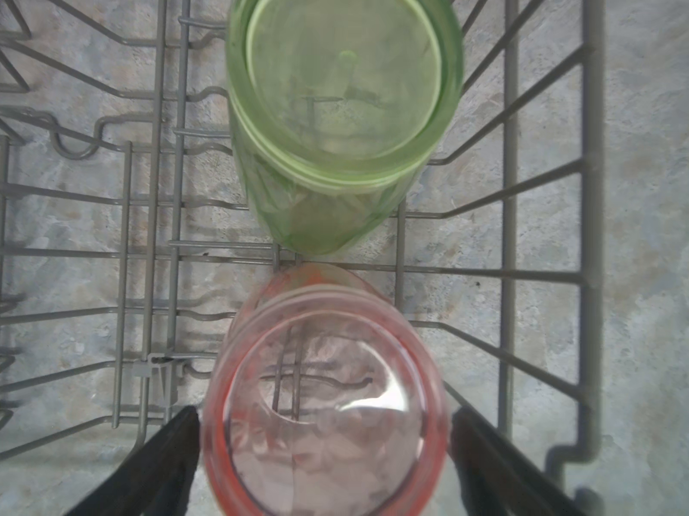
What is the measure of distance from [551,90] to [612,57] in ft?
0.140

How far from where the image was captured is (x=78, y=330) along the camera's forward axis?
0.517 feet

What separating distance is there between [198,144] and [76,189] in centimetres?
7.5

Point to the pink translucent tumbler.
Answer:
(327, 402)

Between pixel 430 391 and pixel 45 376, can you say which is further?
pixel 45 376

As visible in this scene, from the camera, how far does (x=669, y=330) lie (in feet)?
0.621

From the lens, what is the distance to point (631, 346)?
18.7 centimetres

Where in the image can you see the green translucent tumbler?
(342, 112)

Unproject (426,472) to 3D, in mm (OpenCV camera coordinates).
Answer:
(21, 52, 77)

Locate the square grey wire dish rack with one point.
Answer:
[592, 179]

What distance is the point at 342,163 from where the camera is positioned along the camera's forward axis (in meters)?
0.073

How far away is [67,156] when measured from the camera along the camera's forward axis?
15.7cm

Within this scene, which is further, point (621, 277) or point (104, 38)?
point (621, 277)

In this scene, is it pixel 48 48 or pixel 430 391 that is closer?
pixel 430 391

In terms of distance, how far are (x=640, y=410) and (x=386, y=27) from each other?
0.245 meters

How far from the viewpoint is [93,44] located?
0.525ft

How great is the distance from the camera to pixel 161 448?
0.067 m

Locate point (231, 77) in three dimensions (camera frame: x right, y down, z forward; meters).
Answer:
(-0.028, -0.042, 0.070)

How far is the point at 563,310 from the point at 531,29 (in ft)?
0.528

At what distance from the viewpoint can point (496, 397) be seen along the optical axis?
17.8 cm
